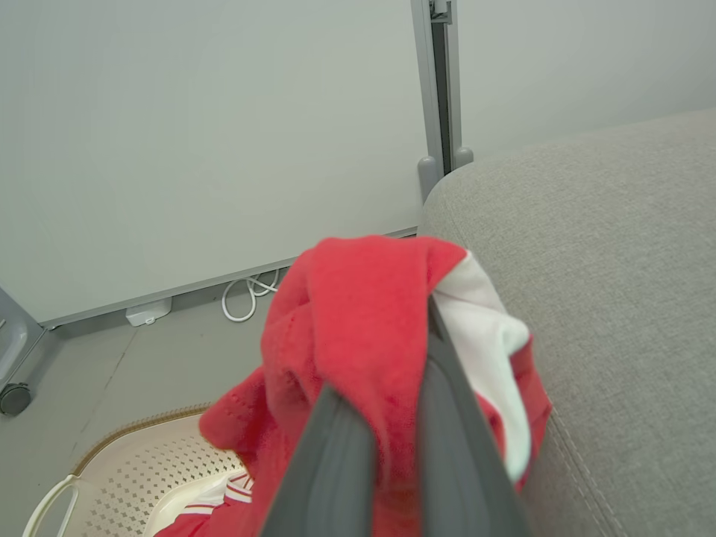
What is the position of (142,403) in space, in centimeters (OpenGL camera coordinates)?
(-40.8, -25.8, -73.4)

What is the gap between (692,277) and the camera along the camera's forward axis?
0.212 m

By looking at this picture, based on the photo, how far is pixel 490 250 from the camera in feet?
1.034

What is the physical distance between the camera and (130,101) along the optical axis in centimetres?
62.8

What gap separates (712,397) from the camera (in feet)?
0.535

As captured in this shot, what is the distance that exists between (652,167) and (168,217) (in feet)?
2.603

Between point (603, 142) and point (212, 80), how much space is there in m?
0.594

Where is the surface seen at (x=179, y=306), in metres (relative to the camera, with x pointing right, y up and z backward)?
(-0.435, -0.092, -0.942)

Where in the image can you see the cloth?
[351,321]

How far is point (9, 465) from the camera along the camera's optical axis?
693mm

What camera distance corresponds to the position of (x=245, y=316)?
0.856 m

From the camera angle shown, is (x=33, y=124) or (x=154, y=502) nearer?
(x=154, y=502)

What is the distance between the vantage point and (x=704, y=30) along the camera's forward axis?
1.988 feet

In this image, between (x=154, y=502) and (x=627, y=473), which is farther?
(x=154, y=502)

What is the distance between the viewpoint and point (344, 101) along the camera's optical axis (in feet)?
2.162

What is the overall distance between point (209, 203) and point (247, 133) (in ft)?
0.550

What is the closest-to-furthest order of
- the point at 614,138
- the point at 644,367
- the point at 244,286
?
the point at 644,367 → the point at 614,138 → the point at 244,286

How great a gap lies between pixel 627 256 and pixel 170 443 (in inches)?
22.87

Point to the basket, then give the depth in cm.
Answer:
(135,465), 52.0 cm
